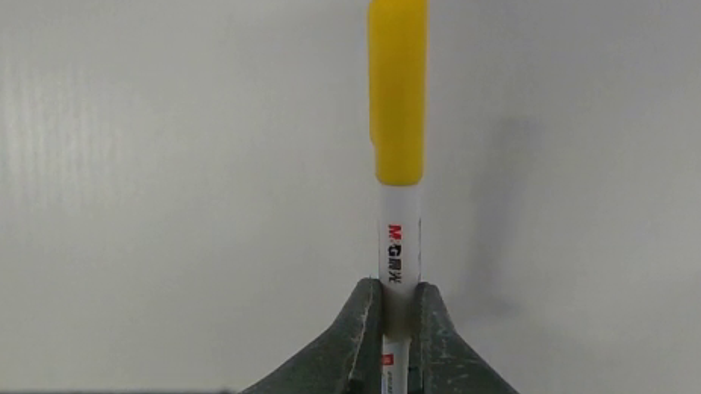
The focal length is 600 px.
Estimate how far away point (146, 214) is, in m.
0.186
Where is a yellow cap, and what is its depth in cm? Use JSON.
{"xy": [397, 9], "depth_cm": 12.0}
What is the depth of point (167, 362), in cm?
18.6
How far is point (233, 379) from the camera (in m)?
0.188
